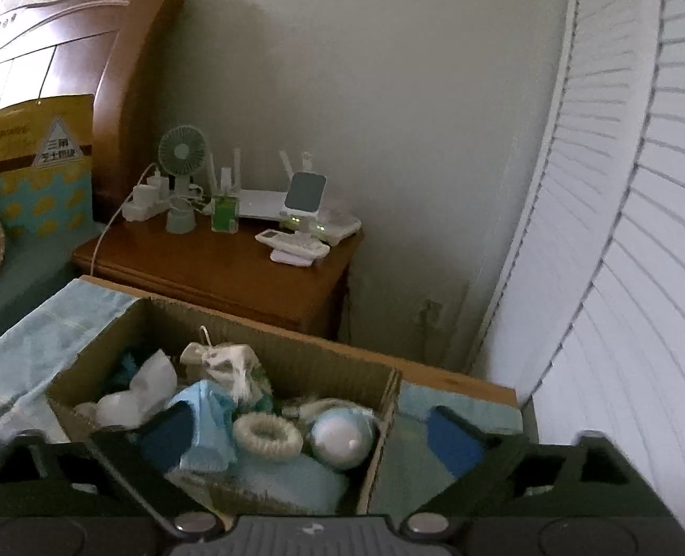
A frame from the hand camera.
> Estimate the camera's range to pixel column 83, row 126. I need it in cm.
Around 64.8 centimeters.
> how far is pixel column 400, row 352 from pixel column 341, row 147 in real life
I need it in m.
0.537 meters
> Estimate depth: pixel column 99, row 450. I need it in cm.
Around 7.3 centimeters.
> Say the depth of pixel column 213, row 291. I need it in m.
The camera is 0.565 meters from pixel column 213, row 291.
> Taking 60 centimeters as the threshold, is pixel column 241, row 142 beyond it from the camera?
yes
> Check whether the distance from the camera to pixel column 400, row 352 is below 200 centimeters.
yes
